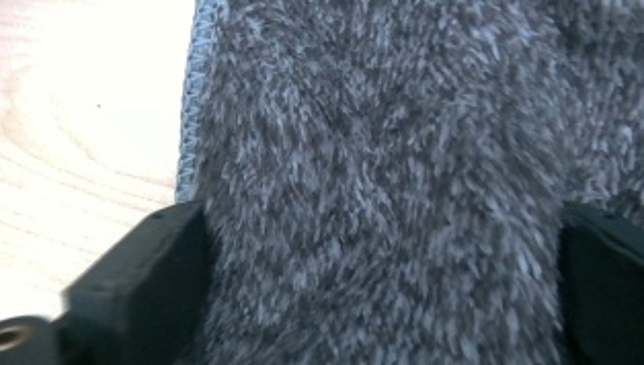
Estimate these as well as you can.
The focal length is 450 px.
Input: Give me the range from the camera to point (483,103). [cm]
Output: 9
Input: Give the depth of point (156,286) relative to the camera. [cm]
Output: 7
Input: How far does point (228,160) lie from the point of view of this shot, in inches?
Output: 4
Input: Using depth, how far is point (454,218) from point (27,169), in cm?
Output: 11
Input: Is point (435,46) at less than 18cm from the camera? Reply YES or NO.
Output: YES
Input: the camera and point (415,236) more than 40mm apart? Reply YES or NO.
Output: YES
